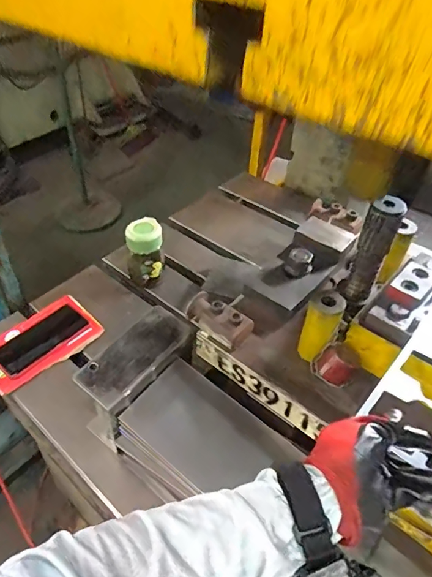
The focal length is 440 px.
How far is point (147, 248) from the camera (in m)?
0.80
